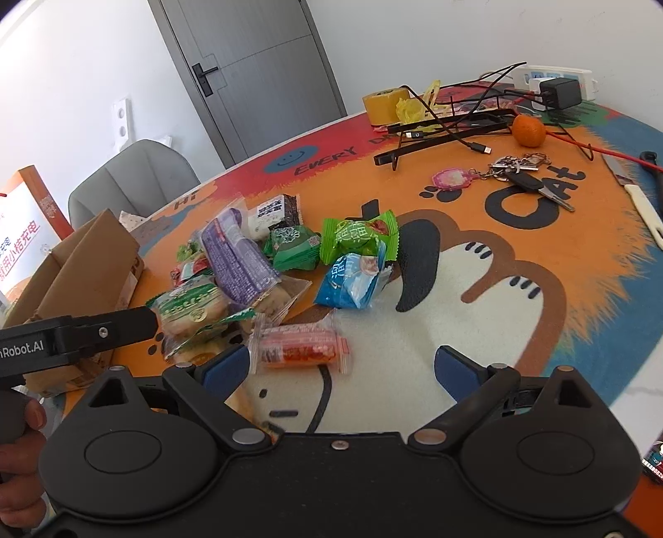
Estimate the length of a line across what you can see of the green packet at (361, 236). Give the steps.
Actual size ≈ 5.7 cm
Edges: (322, 240), (398, 234)
Size in pixels = √((398 - 322)² + (240 - 234)²) = 76 px
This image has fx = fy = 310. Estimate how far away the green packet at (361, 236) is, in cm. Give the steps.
Distance from the camera = focal length · actual size / size in pixels = 310 · 5.7 / 76 = 23.2 cm
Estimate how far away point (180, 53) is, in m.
1.30
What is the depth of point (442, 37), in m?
0.68
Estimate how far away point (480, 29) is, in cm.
53.5
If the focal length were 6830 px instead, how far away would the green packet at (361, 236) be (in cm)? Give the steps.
Distance from the camera = focal length · actual size / size in pixels = 6830 · 5.7 / 76 = 512.2 cm
